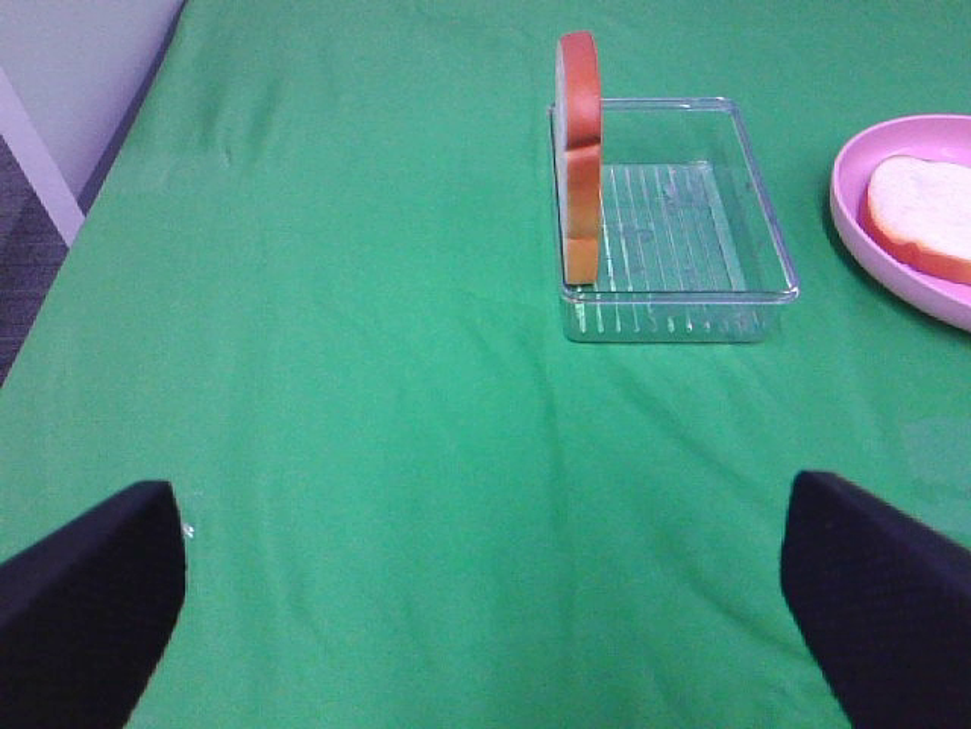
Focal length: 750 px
Q1. Lateral offset, tool tip to the bread tray at (685, 228)? Report lengths in metres. Reply in plain English. Answer "skip" if you can't see it.
A1. 0.148 m to the right, more or less.

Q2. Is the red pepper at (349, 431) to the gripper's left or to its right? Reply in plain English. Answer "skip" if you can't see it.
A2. skip

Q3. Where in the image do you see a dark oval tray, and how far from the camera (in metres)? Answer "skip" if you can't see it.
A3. skip

